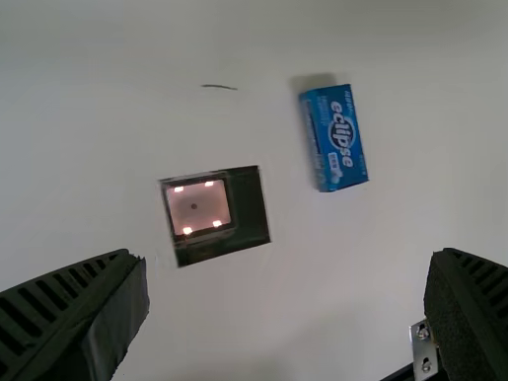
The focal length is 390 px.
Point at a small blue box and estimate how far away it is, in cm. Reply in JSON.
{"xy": [328, 111], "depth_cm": 28.3}
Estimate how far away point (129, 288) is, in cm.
10.2
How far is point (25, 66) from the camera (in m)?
0.209
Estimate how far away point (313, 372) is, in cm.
32.8
